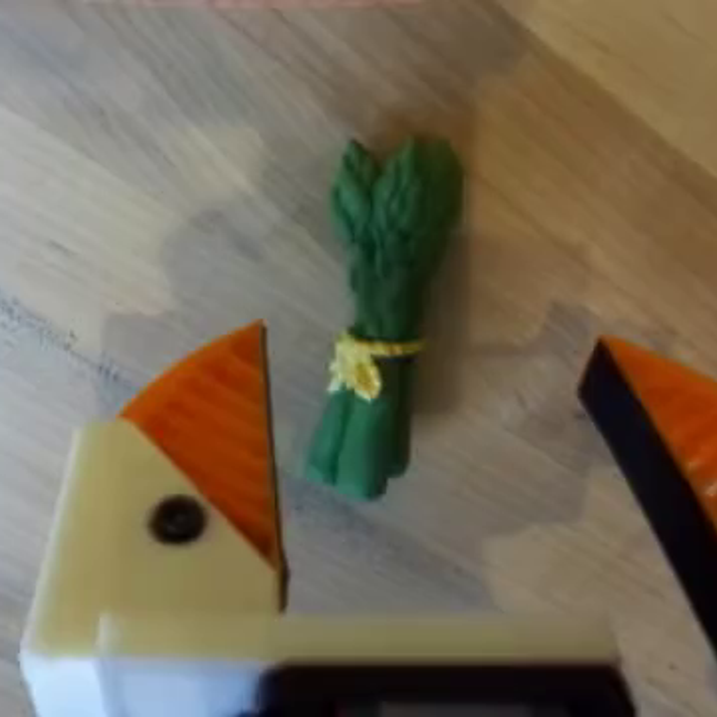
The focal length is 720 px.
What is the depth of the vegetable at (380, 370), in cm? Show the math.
Actual size: about 9.5 cm
Opposite edges: (368, 499), (401, 148)
Size in pixels = sqrt((401 - 368)^2 + (499 - 148)^2) = 353 px
Depth = focal length * actual size / size in pixels = 720 * 9.5 / 353 = 19.4 cm
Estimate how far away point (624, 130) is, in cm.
20.7
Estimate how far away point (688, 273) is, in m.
0.217
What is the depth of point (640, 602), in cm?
24.1
